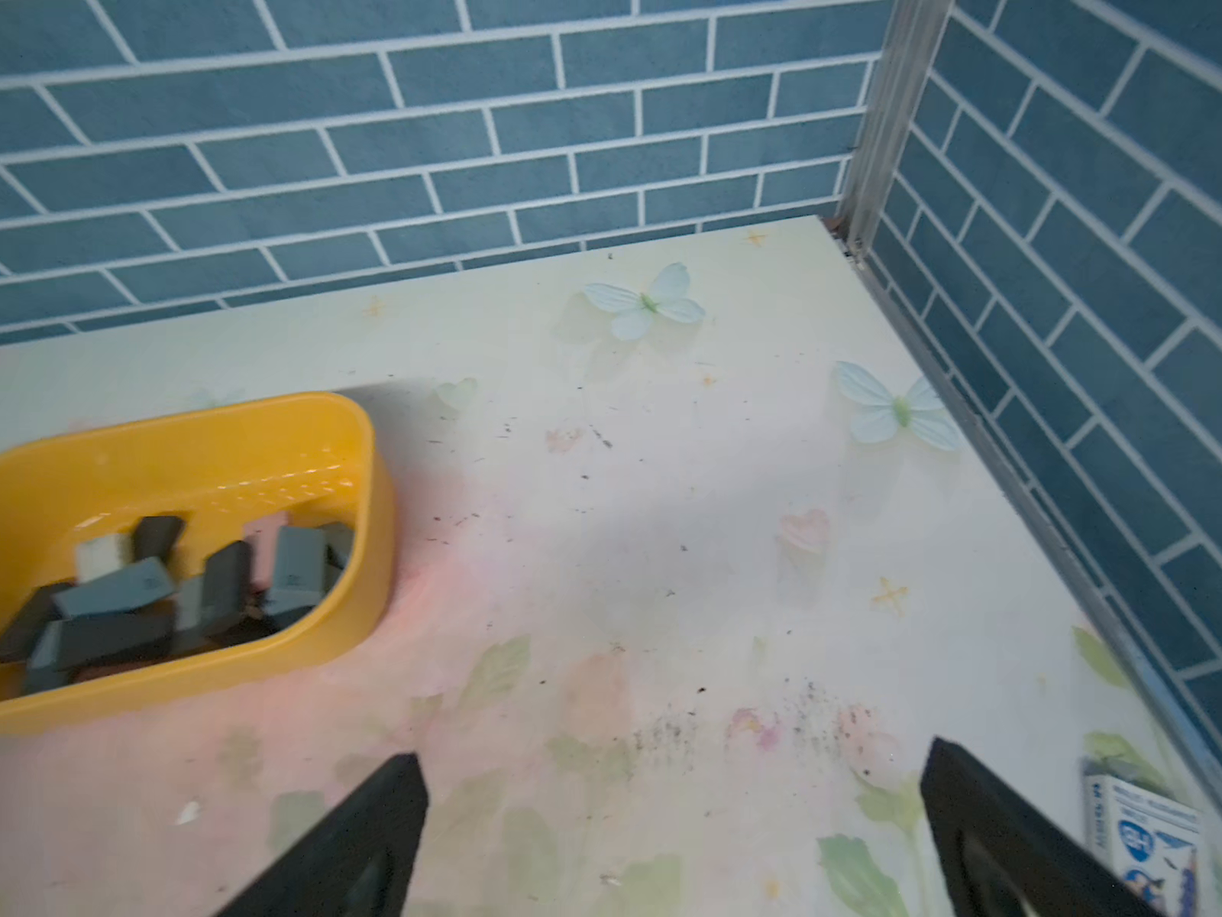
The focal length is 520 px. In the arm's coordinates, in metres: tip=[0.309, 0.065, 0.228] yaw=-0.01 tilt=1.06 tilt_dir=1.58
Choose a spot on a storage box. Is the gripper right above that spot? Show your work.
Storage box: at (224, 466)
Going straight down, the gripper lands at: (670, 820)
Gap right in the image ≈ -0.317 m
Gap up in the image ≈ 0.193 m
Image right, in the arm's axes = (cos(yaw), sin(yaw)) = (cos(-0.01), sin(-0.01)) = (1.000, -0.010)
Image up, in the arm's axes = (-sin(yaw), cos(yaw)) = (0.010, 1.000)
Move = gap right × image right + gap up × image up = -0.317 × (1.000, -0.010) + 0.193 × (0.010, 1.000) = (-0.315, 0.196) m
New position = tip + move = (0.309, 0.065) + (-0.315, 0.196) = (-0.006, 0.261) m
Length of the move = √((-0.315)² + 0.196²) = 0.371 m
Lined up (within 0.02 m)? 0.371 ≥ 0.02, so no
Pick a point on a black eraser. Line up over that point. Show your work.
Black eraser: at (158, 529)
Going straight down, the gripper lands at: (670, 820)
Gap right in the image ≈ -0.347 m
Gap up in the image ≈ 0.150 m
Image right, in the arm's axes = (cos(yaw), sin(yaw)) = (cos(-0.01), sin(-0.01)) = (1.000, -0.010)
Image up, in the arm's axes = (-sin(yaw), cos(yaw)) = (0.010, 1.000)
Move = gap right × image right + gap up × image up = -0.347 × (1.000, -0.010) + 0.150 × (0.010, 1.000) = (-0.345, 0.153) m
New position = tip + move = (0.309, 0.065) + (-0.345, 0.153) = (-0.036, 0.218) m
Length of the move = √((-0.345)² + 0.153²) = 0.377 m
Already lined up (within 0.02 m)? 0.377 ≥ 0.02, so no
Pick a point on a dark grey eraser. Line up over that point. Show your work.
Dark grey eraser: at (137, 584)
Going straight down, the gripper lands at: (670, 820)
Gap right in the image ≈ -0.327 m
Gap up in the image ≈ 0.109 m
Image right, in the arm's axes = (cos(yaw), sin(yaw)) = (cos(-0.01), sin(-0.01)) = (1.000, -0.010)
Image up, in the arm's axes = (-sin(yaw), cos(yaw)) = (0.010, 1.000)
Move = gap right × image right + gap up × image up = -0.327 × (1.000, -0.010) + 0.109 × (0.010, 1.000) = (-0.326, 0.112) m
New position = tip + move = (0.309, 0.065) + (-0.326, 0.112) = (-0.017, 0.177) m
Length of the move = √((-0.326)² + 0.112²) = 0.345 m
Already lined up (within 0.02 m)? 0.345 ≥ 0.02, so no
